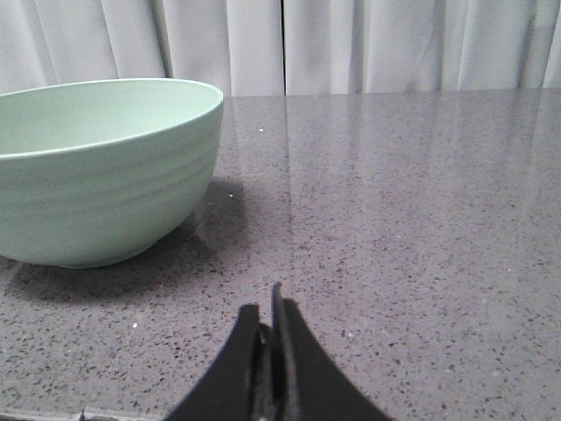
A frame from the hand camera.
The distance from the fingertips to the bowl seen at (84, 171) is 6 inches.
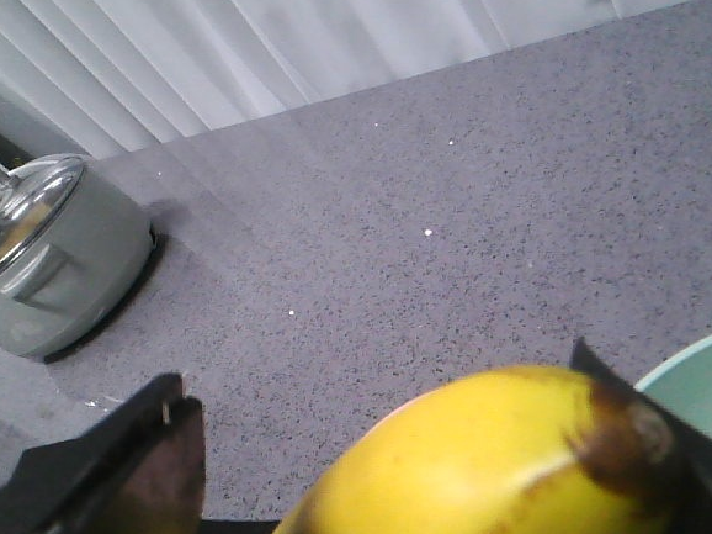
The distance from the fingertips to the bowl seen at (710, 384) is 7 inches.
